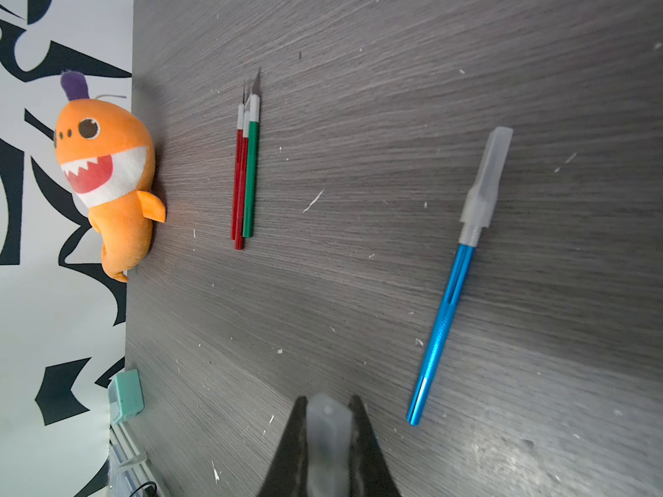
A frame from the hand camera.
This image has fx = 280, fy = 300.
the depth at the spot at (117, 242)? Answer: ~14.7 inches
Does the spot at (197, 272) fall at a range of less than 20 inches from the camera? Answer: Yes
Give the depth of the spot at (8, 363) relative to the camera. Answer: ~17.5 inches
Tell me the distance from the viewpoint to the spot at (49, 159). Answer: ~17.9 inches
What's the length of the vector from the spot at (299, 303) to the spot at (197, 272)? Answer: ~6.8 inches
